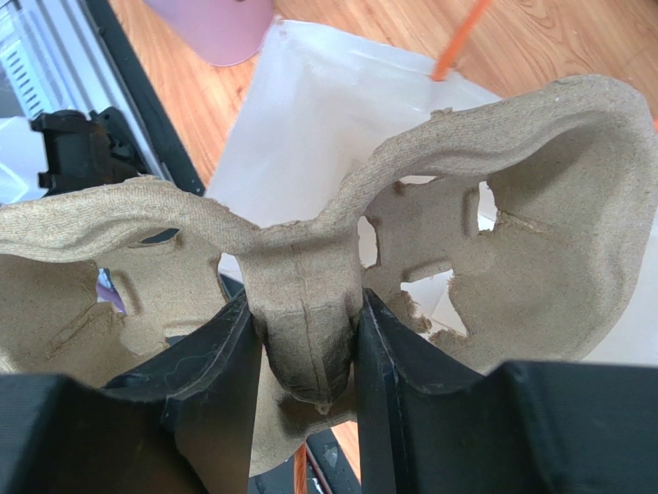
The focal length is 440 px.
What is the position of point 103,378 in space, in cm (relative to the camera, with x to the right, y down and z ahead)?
(-7.8, 4.5, 14.8)

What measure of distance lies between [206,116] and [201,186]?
0.262 feet

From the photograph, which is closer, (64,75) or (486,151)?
(486,151)

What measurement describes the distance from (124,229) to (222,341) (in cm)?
4.1

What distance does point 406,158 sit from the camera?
10.1cm

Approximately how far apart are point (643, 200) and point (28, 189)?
1.286ft

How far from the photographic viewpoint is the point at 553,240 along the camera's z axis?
149mm

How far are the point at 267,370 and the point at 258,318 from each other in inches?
1.03

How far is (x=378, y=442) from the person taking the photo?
0.087 m

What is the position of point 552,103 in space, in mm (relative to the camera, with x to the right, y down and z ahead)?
(52, -33, 105)

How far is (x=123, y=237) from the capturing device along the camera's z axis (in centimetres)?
11.2

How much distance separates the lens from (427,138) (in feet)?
0.329

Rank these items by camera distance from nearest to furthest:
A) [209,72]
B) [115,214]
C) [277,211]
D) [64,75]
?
[115,214] < [277,211] < [209,72] < [64,75]

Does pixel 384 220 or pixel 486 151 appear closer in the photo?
pixel 486 151

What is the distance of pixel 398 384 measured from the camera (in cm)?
7.0

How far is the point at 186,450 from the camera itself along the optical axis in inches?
2.38

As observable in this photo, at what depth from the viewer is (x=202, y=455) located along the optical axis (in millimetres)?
69
